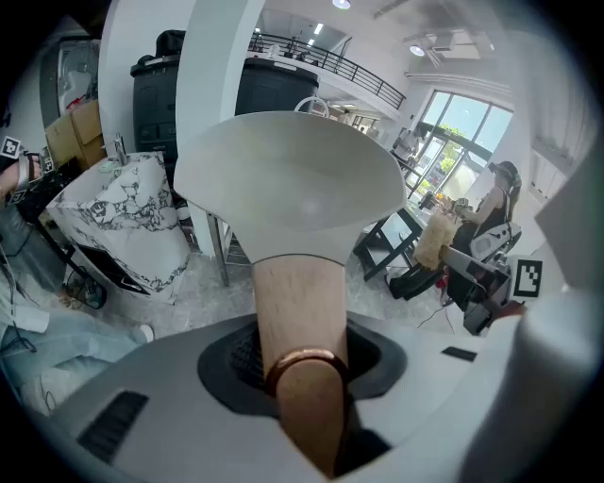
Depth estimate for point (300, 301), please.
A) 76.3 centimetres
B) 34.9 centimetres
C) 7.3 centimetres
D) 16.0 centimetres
C
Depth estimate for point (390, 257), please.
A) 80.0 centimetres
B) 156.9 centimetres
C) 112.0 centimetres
C
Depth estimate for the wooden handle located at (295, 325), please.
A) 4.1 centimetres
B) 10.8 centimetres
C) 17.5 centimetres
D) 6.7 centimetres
D
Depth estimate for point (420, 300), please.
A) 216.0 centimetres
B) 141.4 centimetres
B
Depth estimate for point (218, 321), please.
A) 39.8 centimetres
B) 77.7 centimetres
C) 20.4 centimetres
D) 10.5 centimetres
B
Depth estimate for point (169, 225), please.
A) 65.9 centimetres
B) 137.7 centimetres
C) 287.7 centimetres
A
